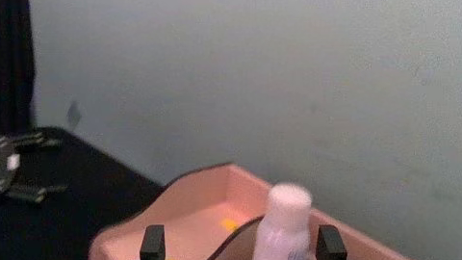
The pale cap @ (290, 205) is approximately 32mm in width.
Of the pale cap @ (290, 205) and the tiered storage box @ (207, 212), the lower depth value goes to the pale cap.
